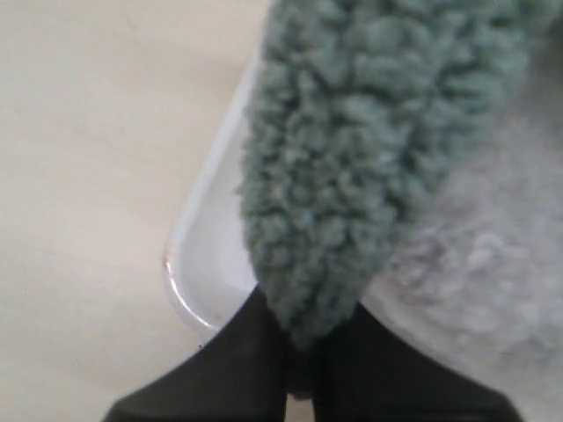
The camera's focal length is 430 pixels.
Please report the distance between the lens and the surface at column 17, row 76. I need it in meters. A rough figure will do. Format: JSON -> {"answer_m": 0.21}
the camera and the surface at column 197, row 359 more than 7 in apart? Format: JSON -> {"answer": false}
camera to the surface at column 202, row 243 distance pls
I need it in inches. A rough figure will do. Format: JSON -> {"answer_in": 7}
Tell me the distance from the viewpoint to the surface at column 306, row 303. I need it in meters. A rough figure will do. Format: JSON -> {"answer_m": 0.08}
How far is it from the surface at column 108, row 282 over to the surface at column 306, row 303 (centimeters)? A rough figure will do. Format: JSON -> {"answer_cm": 12}
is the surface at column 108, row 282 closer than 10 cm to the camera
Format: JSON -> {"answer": false}
